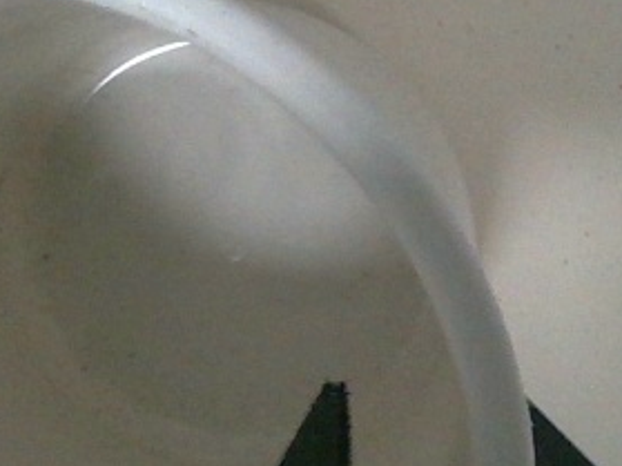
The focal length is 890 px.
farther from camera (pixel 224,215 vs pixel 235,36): pixel 224,215
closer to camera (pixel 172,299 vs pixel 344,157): pixel 344,157
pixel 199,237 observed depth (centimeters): 16
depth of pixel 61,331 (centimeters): 16
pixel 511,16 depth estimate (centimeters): 15
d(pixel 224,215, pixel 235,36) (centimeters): 9
